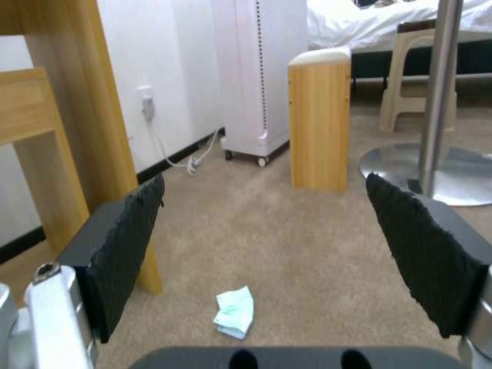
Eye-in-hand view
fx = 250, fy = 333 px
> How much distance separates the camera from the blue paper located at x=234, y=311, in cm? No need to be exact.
Roughly 64 centimetres.
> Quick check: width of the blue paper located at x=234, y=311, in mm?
94 millimetres, roughly.
